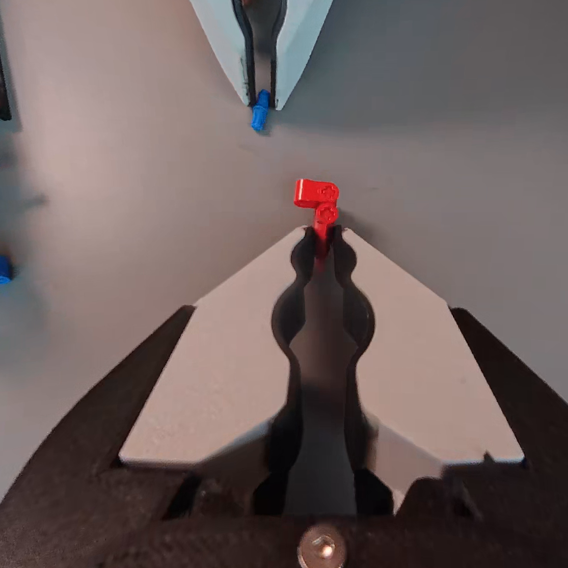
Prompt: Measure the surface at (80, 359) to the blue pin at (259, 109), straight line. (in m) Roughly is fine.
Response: I get 0.11 meters.

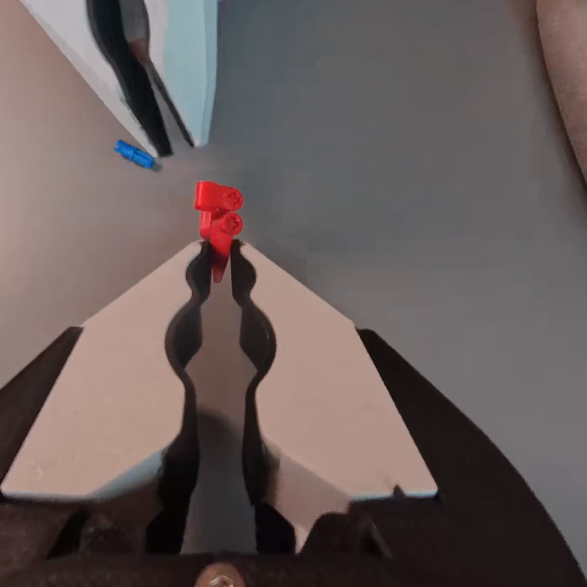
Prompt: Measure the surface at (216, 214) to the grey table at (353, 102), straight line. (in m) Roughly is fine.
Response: I get 0.09 meters.

